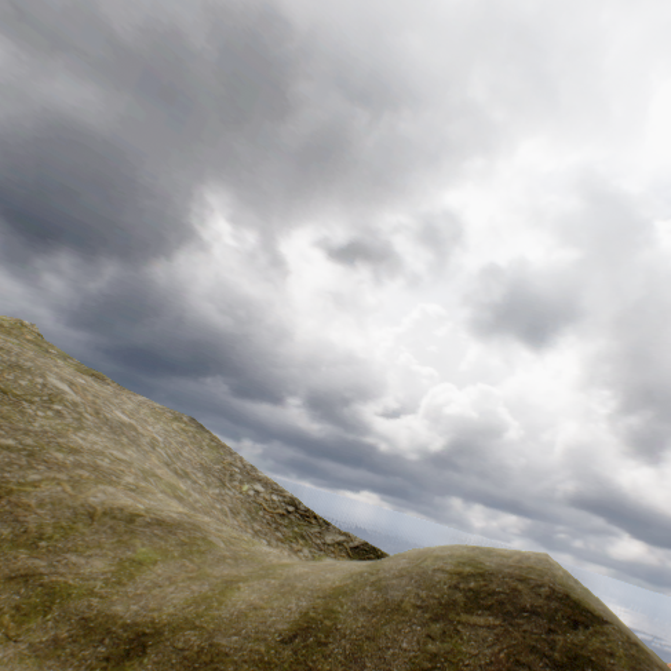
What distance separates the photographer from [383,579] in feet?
38.9

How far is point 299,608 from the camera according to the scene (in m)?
10.8

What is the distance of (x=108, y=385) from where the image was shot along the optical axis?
50.1m

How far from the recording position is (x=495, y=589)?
10.9 metres

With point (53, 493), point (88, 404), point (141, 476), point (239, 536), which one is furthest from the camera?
point (88, 404)

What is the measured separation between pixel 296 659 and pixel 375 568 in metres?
4.46

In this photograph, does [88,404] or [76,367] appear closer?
[88,404]

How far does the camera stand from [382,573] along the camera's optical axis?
12.3 metres

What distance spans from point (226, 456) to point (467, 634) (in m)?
34.7

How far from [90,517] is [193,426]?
1194 inches

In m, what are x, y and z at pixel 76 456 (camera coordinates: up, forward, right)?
(-5.62, 20.27, -11.44)

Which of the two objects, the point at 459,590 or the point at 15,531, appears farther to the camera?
the point at 15,531

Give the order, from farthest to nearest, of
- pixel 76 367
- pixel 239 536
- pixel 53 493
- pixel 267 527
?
pixel 76 367
pixel 267 527
pixel 239 536
pixel 53 493

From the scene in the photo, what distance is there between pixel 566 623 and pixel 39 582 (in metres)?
13.4

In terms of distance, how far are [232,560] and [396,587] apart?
608 centimetres

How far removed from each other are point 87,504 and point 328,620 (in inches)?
405

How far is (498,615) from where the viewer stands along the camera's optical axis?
10.0 m

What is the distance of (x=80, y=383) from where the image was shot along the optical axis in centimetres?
3180

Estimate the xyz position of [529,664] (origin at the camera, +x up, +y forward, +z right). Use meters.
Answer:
(-7.24, 8.61, 4.25)

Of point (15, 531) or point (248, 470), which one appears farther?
point (248, 470)

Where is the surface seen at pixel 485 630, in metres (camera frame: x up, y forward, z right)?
(-7.10, 9.59, 3.60)

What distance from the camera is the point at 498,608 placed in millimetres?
10269

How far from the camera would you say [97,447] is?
75.0ft
